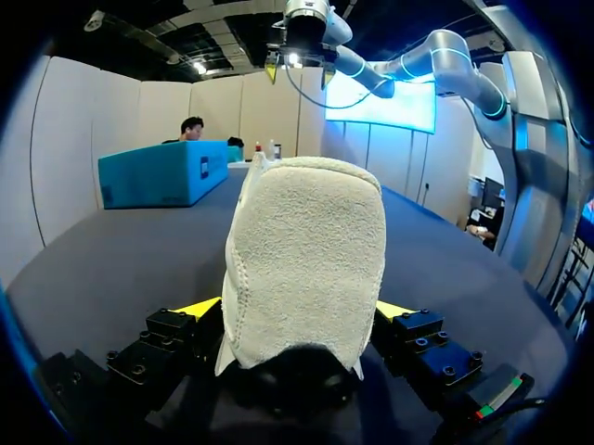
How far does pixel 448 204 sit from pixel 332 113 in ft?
6.611

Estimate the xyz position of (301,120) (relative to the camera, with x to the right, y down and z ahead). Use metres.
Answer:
(0.065, -1.201, 1.992)

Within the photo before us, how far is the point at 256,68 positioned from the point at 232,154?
154.64 inches

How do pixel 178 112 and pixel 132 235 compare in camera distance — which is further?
pixel 178 112

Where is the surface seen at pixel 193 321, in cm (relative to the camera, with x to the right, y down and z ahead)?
(-4.3, 4.0, 6.8)

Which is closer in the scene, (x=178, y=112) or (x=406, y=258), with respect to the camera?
(x=406, y=258)

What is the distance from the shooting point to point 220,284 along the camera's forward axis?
0.176 meters

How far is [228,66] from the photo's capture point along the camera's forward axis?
12.077 ft

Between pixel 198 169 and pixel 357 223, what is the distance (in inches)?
17.44

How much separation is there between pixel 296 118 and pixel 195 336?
233.0cm

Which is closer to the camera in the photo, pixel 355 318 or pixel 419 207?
pixel 355 318

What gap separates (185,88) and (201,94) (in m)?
0.288

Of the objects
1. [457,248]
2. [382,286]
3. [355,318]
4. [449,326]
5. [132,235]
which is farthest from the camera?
[457,248]

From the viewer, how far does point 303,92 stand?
1.836 metres

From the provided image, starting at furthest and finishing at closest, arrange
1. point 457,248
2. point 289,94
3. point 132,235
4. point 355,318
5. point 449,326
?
point 289,94 > point 457,248 > point 132,235 > point 449,326 > point 355,318

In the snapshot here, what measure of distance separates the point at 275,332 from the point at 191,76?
5822 mm

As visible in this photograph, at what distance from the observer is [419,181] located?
210.1 centimetres

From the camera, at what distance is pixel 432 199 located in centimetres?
215.7

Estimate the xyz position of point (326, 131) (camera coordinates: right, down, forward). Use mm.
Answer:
(341, -1064, 1975)

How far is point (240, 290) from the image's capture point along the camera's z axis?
0.048 m

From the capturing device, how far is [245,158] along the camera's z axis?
7.446 ft

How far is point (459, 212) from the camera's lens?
2.146m

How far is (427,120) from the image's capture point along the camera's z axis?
1169 millimetres
